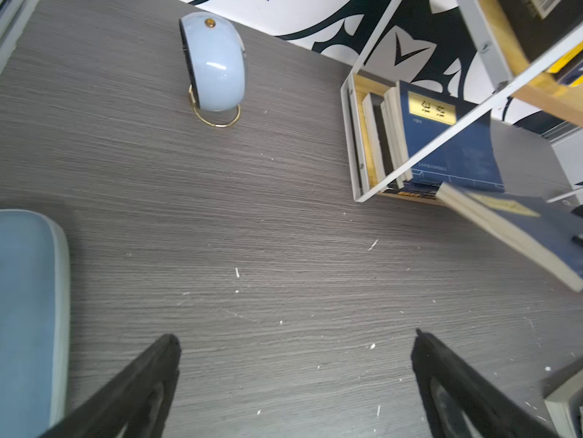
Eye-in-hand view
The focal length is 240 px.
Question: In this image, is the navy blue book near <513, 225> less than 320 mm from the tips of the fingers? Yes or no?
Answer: Yes.

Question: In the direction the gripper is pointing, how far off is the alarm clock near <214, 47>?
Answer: 212 mm.

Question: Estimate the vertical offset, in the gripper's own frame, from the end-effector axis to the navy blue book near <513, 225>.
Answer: 27 mm down.

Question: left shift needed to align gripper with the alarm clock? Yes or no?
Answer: Yes.

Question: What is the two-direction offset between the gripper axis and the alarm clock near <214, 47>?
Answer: 74 mm left, then 112 mm up.

